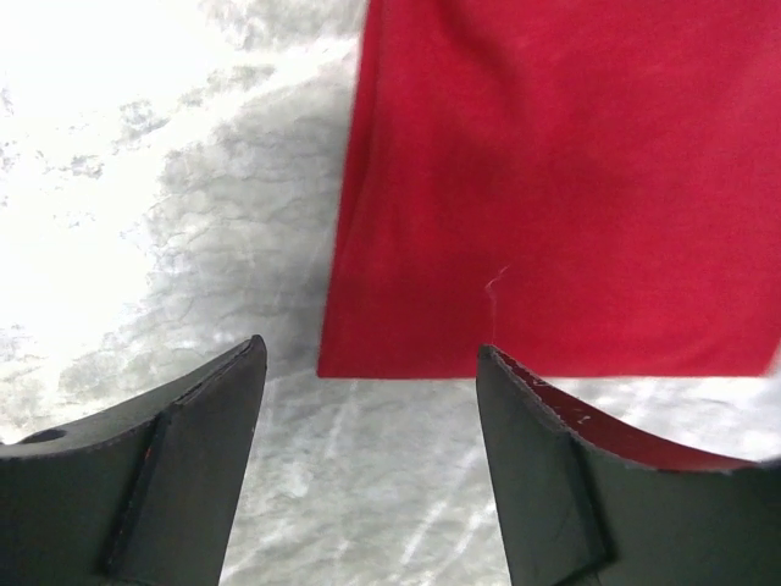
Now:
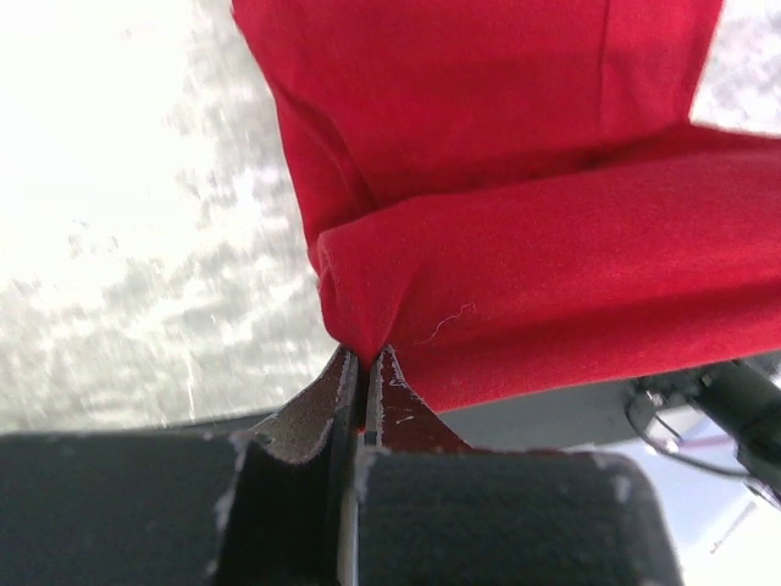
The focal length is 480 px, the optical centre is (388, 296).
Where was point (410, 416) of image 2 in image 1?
on the gripper
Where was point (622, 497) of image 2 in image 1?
on the gripper
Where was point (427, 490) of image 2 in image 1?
on the gripper
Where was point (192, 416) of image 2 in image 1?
out of view
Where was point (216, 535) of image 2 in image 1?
on the gripper
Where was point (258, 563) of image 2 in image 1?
on the gripper
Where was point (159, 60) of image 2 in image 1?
[71, 311]
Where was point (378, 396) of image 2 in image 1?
on the gripper
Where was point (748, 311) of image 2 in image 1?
out of view
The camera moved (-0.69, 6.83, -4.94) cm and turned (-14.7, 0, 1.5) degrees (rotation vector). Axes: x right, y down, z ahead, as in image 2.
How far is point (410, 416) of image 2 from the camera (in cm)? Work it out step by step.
In image 1: it moves with the camera, so can't triangulate
Estimated depth ≈ 8.8 cm
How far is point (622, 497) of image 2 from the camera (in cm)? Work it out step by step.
In image 1: it moves with the camera, so can't triangulate
Estimated depth ≈ 3.1 cm
